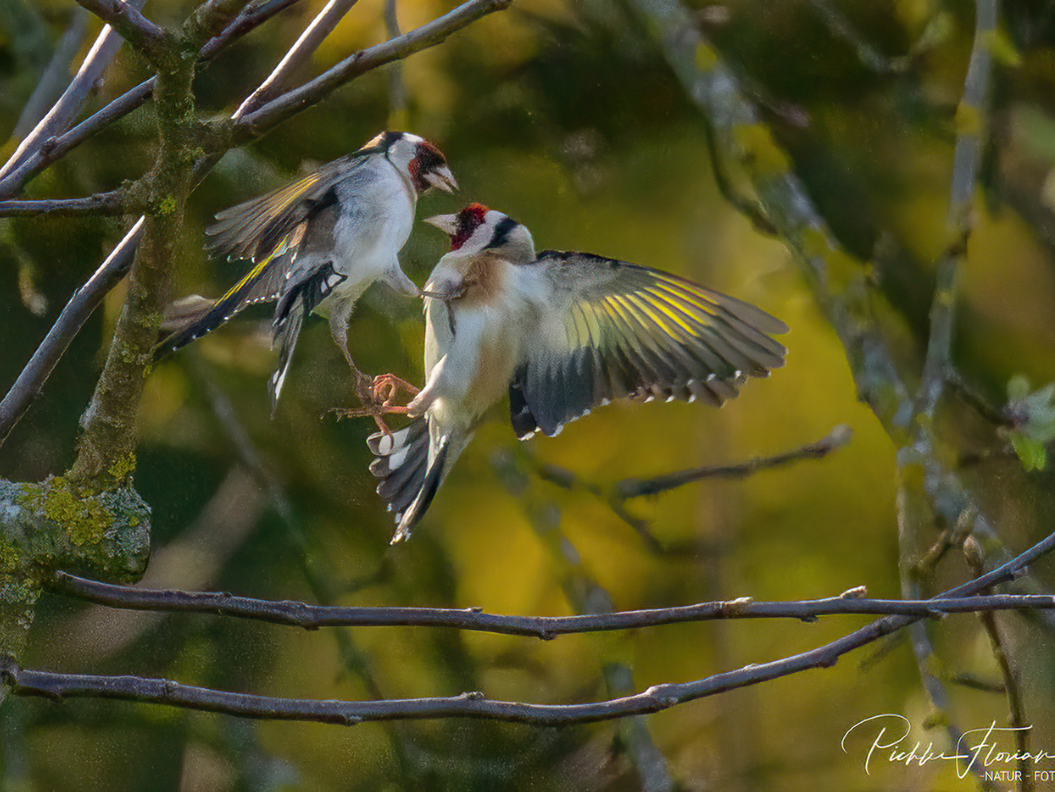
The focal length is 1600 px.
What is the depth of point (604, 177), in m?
0.889
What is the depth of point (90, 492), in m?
0.460
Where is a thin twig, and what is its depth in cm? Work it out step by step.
Location: (731, 469)
Endpoints: (606, 494), (851, 436)
Span in the image = √((851 − 606)² + (494 − 436)²) = 252 px
Real span ≈ 11.5 cm
Distance from the camera = focal length × real span / span in the image = 1600 × 11.5 / 252 = 73.0 cm
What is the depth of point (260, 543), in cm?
85.9
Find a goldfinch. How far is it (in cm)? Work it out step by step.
Location: (553, 349)
Endpoints: (377, 387), (778, 320)
Span in the image = √((778 − 377)² + (387 − 320)²) = 407 px
Real span ≈ 14.9 cm
Distance from the camera = focal length × real span / span in the image = 1600 × 14.9 / 407 = 58.6 cm
